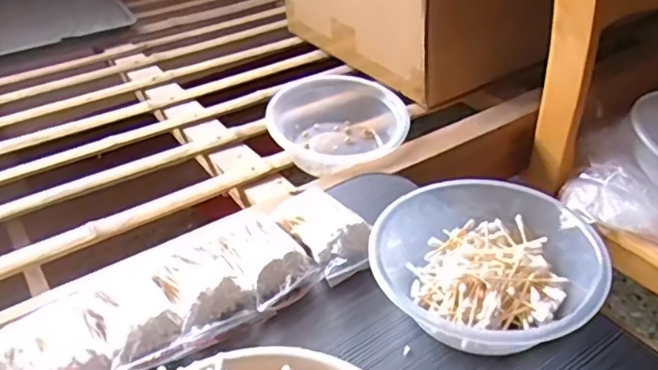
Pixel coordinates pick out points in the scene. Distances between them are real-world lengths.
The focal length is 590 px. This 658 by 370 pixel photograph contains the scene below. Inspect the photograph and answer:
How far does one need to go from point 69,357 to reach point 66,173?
41.8cm

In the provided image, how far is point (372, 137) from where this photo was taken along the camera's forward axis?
0.760 m

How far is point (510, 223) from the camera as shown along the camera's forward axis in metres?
0.500

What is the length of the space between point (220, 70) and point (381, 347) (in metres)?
0.649

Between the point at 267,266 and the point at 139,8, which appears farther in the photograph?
the point at 139,8

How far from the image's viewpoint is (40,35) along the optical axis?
3.479 feet

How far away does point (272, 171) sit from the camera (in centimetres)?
71.9

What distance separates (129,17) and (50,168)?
16.78 inches

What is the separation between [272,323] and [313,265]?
5.8 cm

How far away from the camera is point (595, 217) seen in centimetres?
65.6

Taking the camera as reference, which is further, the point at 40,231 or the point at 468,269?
the point at 40,231

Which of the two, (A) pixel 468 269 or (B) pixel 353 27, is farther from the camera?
(B) pixel 353 27

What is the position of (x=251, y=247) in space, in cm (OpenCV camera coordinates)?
(-6.5, 5.2, 49.8)

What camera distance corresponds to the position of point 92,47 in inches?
41.25

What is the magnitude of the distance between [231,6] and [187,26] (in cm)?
14.3

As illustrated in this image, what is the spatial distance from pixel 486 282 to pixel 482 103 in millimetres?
492

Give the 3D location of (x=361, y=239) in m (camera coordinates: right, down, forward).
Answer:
(0.027, 0.046, 0.504)

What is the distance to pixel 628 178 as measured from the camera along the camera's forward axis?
2.089 ft

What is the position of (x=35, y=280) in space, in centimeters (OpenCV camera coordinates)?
(-46.0, 14.9, 93.0)

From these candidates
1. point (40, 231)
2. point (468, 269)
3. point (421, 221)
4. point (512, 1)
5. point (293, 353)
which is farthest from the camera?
point (40, 231)

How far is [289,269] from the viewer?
485mm

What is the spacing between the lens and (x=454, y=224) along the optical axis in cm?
52.0

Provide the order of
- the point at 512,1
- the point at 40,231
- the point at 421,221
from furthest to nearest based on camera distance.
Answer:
the point at 40,231 > the point at 512,1 > the point at 421,221
